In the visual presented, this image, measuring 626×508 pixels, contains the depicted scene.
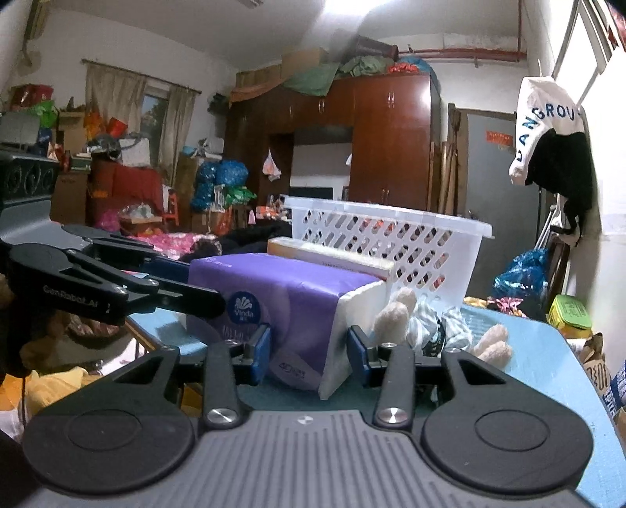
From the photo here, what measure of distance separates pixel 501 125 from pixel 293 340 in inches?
117.49

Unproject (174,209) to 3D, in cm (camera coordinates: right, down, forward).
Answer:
(-171.3, -66.7, 339.0)

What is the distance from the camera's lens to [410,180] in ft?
7.824

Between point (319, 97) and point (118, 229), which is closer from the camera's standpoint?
point (118, 229)

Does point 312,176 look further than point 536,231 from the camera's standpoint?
Yes

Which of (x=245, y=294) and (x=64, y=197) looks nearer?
(x=245, y=294)

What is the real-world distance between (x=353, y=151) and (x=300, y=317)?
276.8 cm

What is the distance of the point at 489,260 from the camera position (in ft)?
7.578

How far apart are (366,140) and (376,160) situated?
23.3 cm

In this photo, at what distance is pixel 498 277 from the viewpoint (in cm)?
136.8

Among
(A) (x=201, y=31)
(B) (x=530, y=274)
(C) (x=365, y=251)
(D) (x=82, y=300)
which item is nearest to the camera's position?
(D) (x=82, y=300)

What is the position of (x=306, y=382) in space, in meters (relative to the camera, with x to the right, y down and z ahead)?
(-0.002, 0.064, 0.146)

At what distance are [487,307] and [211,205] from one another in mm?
2974

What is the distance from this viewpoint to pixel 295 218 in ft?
1.302

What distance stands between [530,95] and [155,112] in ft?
12.719

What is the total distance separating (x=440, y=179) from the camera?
2.519 meters

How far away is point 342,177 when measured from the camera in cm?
323.6

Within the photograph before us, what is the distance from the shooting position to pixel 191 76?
327.4 cm

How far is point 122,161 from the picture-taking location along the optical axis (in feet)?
8.085

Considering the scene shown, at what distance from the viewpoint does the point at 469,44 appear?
7.075 feet

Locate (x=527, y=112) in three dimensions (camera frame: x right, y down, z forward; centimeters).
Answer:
(98.2, -67.3, 90.8)

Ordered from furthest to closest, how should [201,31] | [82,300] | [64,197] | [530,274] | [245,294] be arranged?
[201,31]
[64,197]
[530,274]
[245,294]
[82,300]

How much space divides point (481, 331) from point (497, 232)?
248.6 cm
